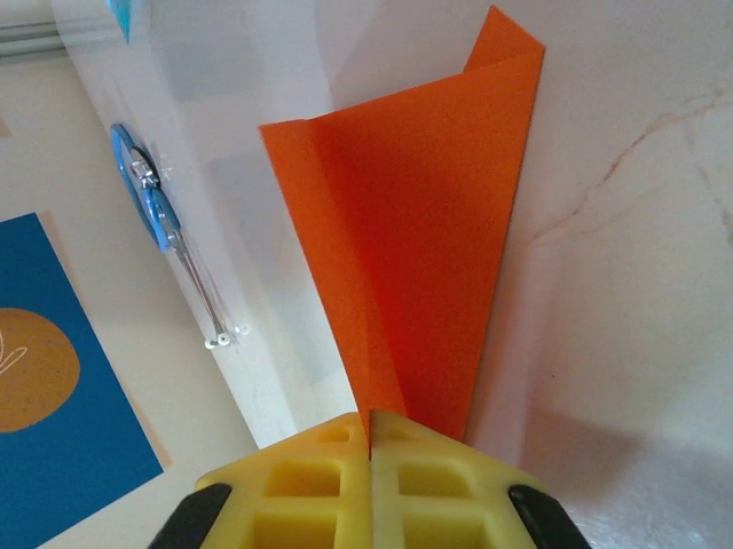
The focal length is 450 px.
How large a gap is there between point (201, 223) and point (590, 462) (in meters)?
0.339

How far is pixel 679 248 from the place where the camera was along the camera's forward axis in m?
0.076

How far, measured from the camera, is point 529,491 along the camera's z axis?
0.203 ft

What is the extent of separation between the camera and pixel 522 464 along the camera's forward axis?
0.138 m

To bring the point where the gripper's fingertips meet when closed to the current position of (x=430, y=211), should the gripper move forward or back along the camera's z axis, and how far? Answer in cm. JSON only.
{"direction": "forward", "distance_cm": 2.3}

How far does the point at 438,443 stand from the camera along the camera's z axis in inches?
2.99

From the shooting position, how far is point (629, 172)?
7.8 centimetres

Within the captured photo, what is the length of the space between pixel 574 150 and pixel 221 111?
0.632 ft

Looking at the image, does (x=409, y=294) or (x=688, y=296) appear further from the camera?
(x=409, y=294)

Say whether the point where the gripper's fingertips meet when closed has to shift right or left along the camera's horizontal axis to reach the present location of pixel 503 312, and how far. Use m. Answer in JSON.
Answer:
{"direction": "right", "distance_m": 0.035}

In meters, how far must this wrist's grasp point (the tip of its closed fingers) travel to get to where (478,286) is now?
0.048

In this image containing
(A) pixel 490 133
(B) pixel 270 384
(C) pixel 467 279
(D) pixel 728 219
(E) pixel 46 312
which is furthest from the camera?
(E) pixel 46 312

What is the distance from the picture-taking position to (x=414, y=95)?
0.108 metres

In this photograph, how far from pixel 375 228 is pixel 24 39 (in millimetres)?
763

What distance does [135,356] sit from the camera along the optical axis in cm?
64.0

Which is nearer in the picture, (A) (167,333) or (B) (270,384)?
(B) (270,384)

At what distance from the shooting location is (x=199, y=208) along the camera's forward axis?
359 millimetres

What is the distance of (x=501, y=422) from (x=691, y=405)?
0.199ft

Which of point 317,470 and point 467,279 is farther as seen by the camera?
point 467,279

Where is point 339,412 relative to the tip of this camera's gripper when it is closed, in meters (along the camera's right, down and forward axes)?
(-0.016, 0.049, 0.176)

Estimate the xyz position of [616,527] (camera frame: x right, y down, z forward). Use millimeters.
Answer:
(66, 66, 116)

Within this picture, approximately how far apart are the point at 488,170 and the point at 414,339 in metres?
0.058

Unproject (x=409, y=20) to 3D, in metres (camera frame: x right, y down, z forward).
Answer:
(0.011, -0.060, 0.105)

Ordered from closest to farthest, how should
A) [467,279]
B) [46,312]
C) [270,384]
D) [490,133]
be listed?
[490,133], [467,279], [270,384], [46,312]

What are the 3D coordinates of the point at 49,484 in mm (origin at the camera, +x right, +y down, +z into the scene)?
(-405, 271, 573)

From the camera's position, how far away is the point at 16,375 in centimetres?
57.7

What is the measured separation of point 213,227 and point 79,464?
1.516 feet
